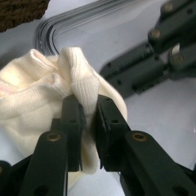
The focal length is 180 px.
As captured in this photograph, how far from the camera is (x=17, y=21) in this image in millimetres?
123

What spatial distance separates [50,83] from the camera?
0.302 ft

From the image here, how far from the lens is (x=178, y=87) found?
0.21 metres

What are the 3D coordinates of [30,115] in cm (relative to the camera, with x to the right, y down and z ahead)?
(-3.5, 0.9, 8.8)

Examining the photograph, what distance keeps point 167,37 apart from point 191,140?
0.412ft

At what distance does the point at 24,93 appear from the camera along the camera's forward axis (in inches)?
3.32

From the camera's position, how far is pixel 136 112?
17.2 cm

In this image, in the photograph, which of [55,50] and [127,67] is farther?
[55,50]

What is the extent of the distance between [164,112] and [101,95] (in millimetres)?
115

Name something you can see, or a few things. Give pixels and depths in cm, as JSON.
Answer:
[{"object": "cloth", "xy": [31, 89], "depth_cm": 8.7}]

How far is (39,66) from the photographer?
0.313 feet

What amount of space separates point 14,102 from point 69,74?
1.25 inches

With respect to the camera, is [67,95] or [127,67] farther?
[127,67]

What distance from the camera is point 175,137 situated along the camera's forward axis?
0.19 m

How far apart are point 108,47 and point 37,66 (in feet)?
0.32

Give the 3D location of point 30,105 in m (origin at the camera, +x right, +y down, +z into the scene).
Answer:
(-0.034, 0.004, 0.086)

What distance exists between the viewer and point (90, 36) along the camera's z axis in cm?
16.8

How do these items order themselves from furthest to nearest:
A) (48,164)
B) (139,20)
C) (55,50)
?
(139,20), (55,50), (48,164)
